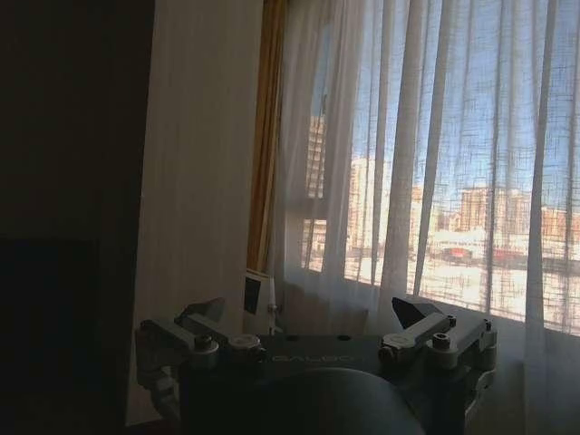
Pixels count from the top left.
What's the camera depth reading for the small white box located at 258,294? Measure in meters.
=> 1.67 meters
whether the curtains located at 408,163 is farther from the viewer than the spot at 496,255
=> yes
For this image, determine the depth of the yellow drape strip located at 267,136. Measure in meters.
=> 2.36 meters
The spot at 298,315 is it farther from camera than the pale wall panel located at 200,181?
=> yes
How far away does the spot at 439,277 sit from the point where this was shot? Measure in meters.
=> 1.32 meters
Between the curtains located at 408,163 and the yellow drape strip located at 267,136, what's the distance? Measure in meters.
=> 1.12 meters
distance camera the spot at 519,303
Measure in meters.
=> 1.08 meters
